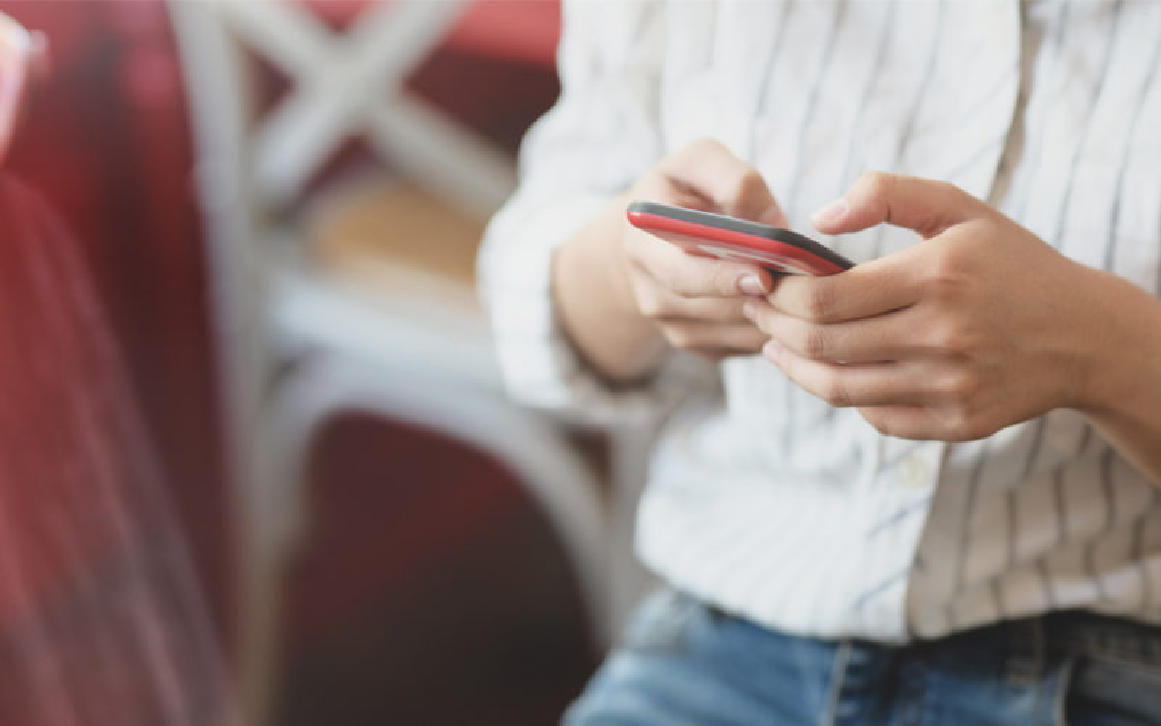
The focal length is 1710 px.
The smartphone at (x=736, y=240) — depth?
[A] 40.0 cm
[B] 69.1 cm
B
The point at (x=1129, y=177): more than 40 cm from the lens or not?
[A] No
[B] Yes
B
Of the point at (x=668, y=66) and the point at (x=1010, y=356), which sits deeper in the scene?
[A] the point at (x=1010, y=356)
[B] the point at (x=668, y=66)
B
What's the range from the camera to the point at (x=897, y=35)?
[A] 9.6 cm
[B] 84.4 cm
[C] 40.9 cm
[D] 19.8 cm
B
